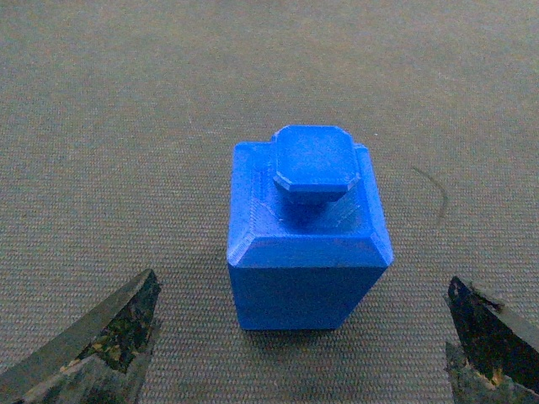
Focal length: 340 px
[request] Quick check: width of the chamfered knob?
a: 2.1 centimeters b: 1.0 centimeters c: 4.3 centimeters
[reply] c
